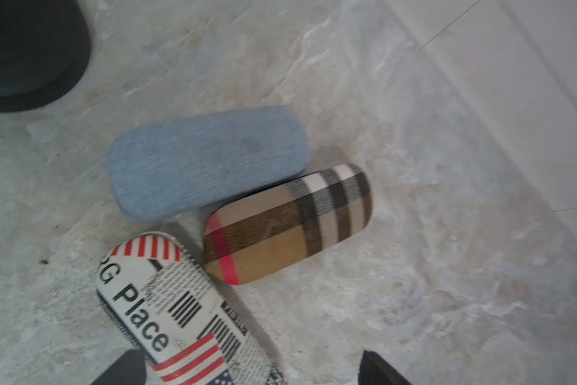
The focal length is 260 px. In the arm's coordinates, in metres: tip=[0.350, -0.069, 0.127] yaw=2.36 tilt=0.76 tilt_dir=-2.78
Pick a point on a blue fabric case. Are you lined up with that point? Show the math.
Blue fabric case: pixel (210, 162)
Where the gripper would land if lowered straight down: (206, 317)
Error right in the picture ≈ -0.001 m
Error up in the picture ≈ 0.099 m
Picture right, in the arm's axes = (cos(yaw), sin(yaw)) = (cos(2.36), sin(2.36)) = (-0.710, 0.704)
Picture up, in the arm's axes = (-sin(yaw), cos(yaw)) = (-0.704, -0.710)
Move = error right × picture right + error up × picture up = -0.001 × (-0.710, 0.704) + 0.099 × (-0.704, -0.710) = (-0.069, -0.071) m
Goal = tip + move = (0.350, -0.069) + (-0.069, -0.071) = (0.281, -0.140) m
Distance to move = √((-0.069)² + (-0.071)²) = 0.099 m
Lined up (within 0.02 m)? 0.099 ≥ 0.02, so no
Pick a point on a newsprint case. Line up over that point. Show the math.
Newsprint case: pixel (190, 327)
Where the gripper would land if lowered straight down: (206, 317)
Error right in the picture ≈ -0.011 m
Error up in the picture ≈ -0.005 m
Picture right, in the arm's axes = (cos(yaw), sin(yaw)) = (cos(2.36), sin(2.36)) = (-0.710, 0.704)
Picture up, in the arm's axes = (-sin(yaw), cos(yaw)) = (-0.704, -0.710)
Move = error right × picture right + error up × picture up = -0.011 × (-0.710, 0.704) + (-0.005) × (-0.704, -0.710) = (0.011, -0.004) m
Goal = tip + move = (0.350, -0.069) + (0.011, -0.004) = (0.361, -0.073) m
Distance to move = √(0.011² + (-0.004)²) = 0.012 m
Lined up already (within 0.02 m)? 0.012 < 0.02, so yes
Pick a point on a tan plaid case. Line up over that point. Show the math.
Tan plaid case: pixel (287, 225)
Where the gripper would land if lowered straight down: (206, 317)
Error right in the picture ≈ 0.058 m
Error up in the picture ≈ 0.059 m
Picture right, in the arm's axes = (cos(yaw), sin(yaw)) = (cos(2.36), sin(2.36)) = (-0.710, 0.704)
Picture up, in the arm's axes = (-sin(yaw), cos(yaw)) = (-0.704, -0.710)
Move = error right × picture right + error up × picture up = 0.058 × (-0.710, 0.704) + 0.059 × (-0.704, -0.710) = (-0.083, -0.001) m
Goal = tip + move = (0.350, -0.069) + (-0.083, -0.001) = (0.267, -0.070) m
Distance to move = √((-0.083)² + (-0.001)²) = 0.083 m
Lined up already (within 0.02 m)? 0.083 ≥ 0.02, so no
